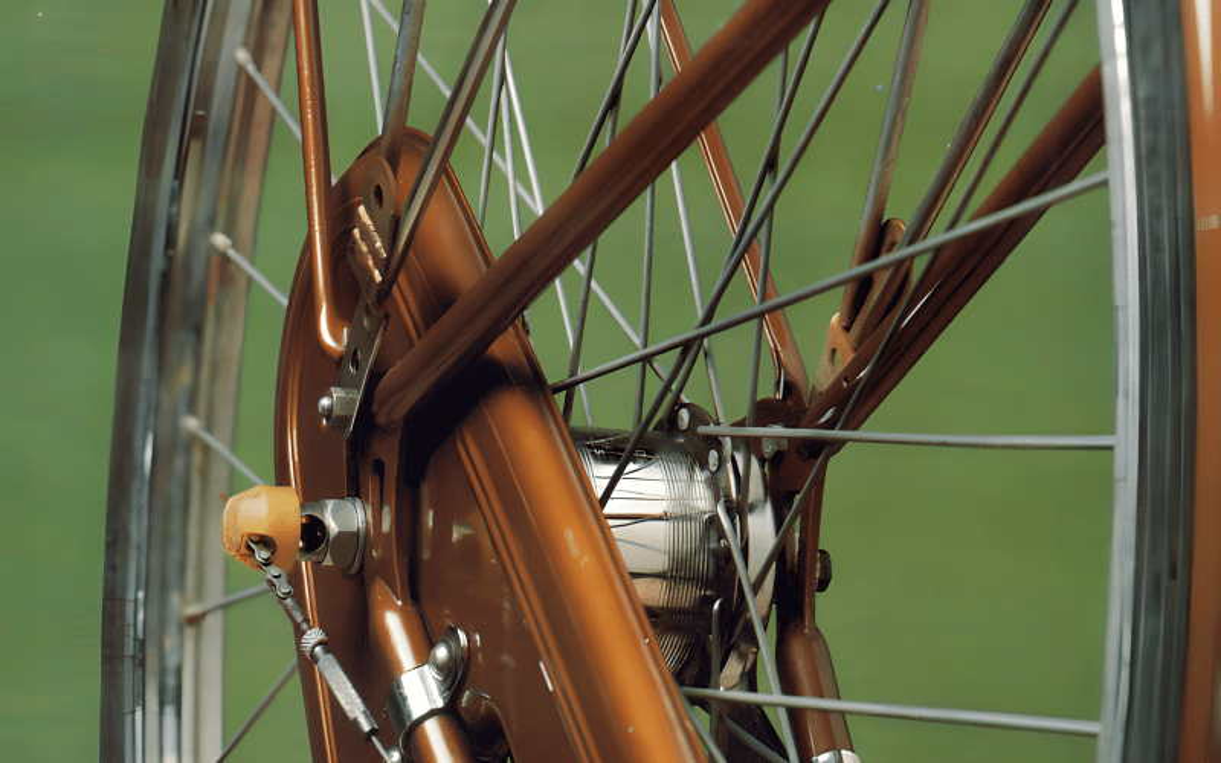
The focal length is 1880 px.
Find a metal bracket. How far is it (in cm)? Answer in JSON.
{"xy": [357, 333], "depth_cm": 53.3}
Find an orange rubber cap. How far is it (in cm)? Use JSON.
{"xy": [263, 524], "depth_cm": 50.6}
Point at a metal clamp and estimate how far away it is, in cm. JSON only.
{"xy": [428, 684], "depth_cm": 51.7}
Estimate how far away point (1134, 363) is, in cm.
36.4
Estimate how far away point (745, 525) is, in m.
0.552
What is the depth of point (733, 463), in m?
0.560
